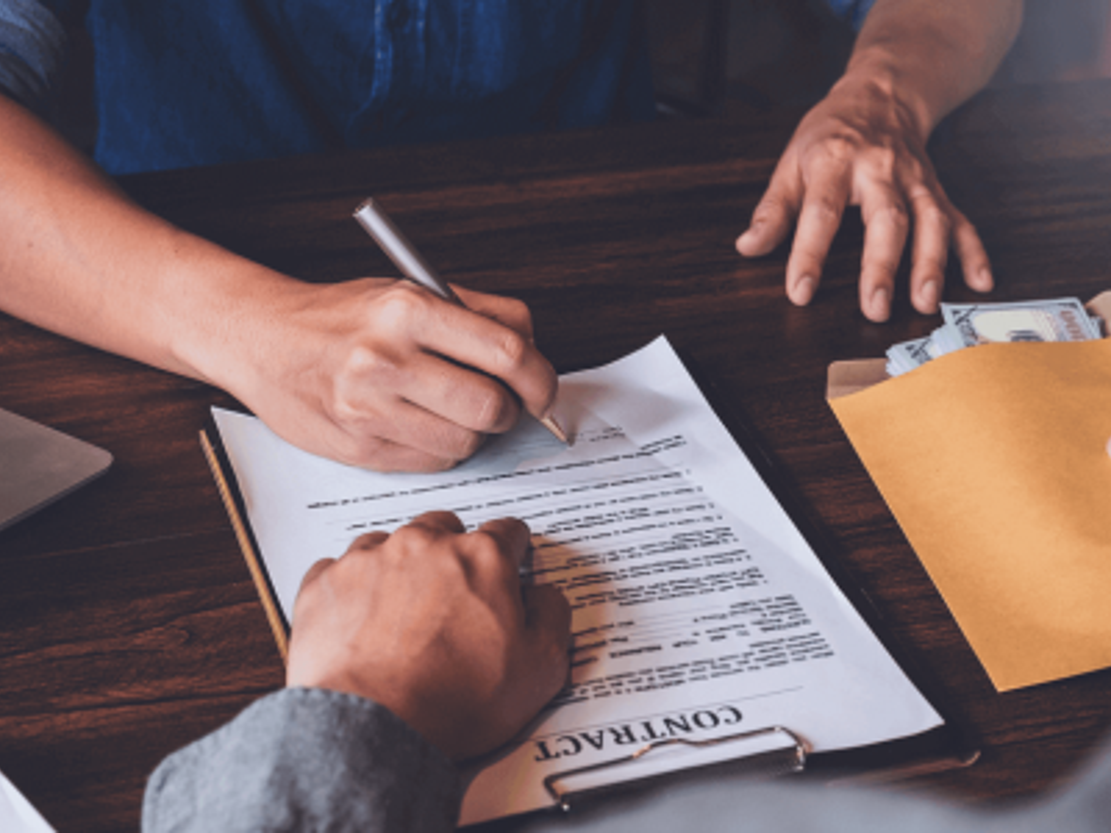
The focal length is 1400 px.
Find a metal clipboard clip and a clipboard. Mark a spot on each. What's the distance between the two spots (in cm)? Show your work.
Metal clipboard clip: pixel (681, 764), depth ≈ 56.0 cm
Clipboard: pixel (712, 751), depth ≈ 56.5 cm
Difference in the image plane ≈ 1.3 cm
Depth difference = 56.5 − 56.0 = 0.5 cm
Distance = √(difference in the image plane² + depth difference²) = √(1.3² + 0.5²) = 1.4 cm
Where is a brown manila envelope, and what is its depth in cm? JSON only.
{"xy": [1056, 492], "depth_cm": 68.7}
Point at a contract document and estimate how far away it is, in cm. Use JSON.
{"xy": [626, 573], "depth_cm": 64.2}
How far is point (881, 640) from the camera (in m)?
0.618
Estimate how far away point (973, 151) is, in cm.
102.8
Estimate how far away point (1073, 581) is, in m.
0.643
